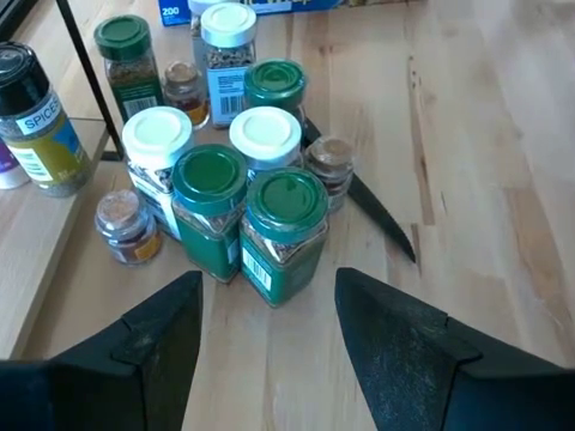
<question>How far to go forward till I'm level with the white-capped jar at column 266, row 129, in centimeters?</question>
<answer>About 14.7 centimeters</answer>
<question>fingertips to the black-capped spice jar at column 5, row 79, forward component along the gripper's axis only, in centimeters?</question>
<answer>About 14.0 centimeters</answer>
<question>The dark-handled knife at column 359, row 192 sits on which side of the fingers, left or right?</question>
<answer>Right</answer>
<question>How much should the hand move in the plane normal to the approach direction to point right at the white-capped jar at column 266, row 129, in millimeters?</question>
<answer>Right 12 millimeters, up 25 millimeters</answer>
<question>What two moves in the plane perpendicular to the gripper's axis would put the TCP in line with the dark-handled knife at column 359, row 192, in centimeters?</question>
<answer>Right 10.1 centimeters, down 3.7 centimeters</answer>
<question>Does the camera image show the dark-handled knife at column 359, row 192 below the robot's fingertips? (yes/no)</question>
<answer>No</answer>
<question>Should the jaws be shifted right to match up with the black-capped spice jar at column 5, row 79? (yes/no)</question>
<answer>No</answer>
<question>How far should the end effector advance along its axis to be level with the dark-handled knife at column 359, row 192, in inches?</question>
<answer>About 8.9 inches</answer>
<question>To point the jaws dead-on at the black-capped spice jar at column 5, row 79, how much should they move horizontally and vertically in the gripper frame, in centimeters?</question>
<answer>Left 14.1 centimeters, up 5.5 centimeters</answer>
